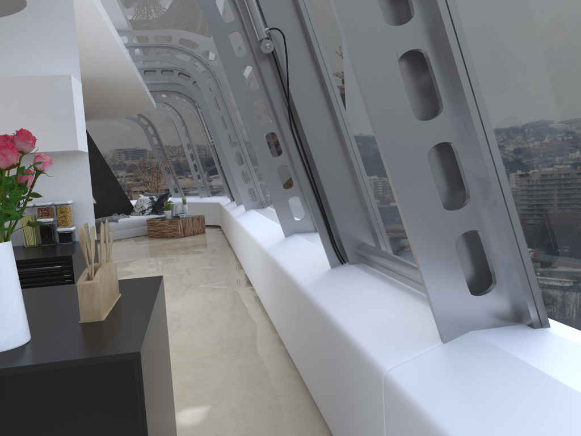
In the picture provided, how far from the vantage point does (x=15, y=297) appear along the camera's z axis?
4.50ft

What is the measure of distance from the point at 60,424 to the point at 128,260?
694cm

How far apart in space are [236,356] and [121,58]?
4.74 meters

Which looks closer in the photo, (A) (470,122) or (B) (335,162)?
(A) (470,122)

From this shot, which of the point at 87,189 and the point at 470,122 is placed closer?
the point at 470,122

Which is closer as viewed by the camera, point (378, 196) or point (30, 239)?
point (378, 196)

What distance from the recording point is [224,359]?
3542 millimetres

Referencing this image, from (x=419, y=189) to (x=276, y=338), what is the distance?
8.59 feet

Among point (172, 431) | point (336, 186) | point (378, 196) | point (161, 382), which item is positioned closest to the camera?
point (161, 382)

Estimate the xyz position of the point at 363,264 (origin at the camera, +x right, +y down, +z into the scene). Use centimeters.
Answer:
(42, 26, 287)

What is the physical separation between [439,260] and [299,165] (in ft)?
4.60

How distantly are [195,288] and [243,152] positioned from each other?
2.66 m

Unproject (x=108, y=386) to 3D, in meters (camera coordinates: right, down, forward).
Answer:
(-0.57, 0.53, 1.58)

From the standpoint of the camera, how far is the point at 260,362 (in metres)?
3.44

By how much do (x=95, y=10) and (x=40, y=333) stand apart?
13.6 ft

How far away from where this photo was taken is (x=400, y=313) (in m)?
1.97

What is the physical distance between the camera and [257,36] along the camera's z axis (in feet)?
8.70

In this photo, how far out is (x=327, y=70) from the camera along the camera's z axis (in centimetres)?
269

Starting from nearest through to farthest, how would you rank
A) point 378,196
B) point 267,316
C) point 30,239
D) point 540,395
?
point 540,395 < point 378,196 < point 30,239 < point 267,316

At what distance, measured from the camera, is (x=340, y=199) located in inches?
112

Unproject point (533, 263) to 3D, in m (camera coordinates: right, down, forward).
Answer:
(0.74, 0.14, 1.53)

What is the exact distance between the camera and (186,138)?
514 inches

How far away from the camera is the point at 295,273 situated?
315 centimetres
